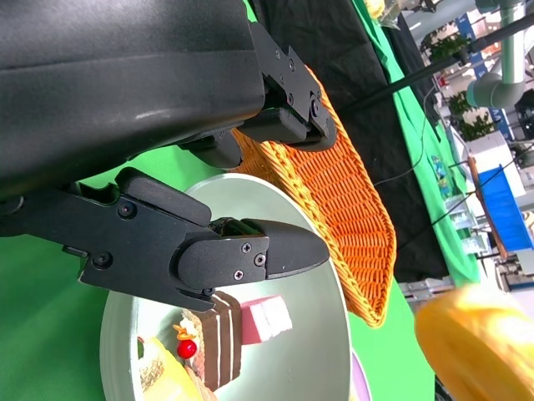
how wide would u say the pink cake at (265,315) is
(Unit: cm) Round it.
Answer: Maybe 4 cm.
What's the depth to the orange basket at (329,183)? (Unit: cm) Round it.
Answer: Estimated at 48 cm.
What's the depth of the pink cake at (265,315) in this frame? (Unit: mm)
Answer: Depth: 247 mm.
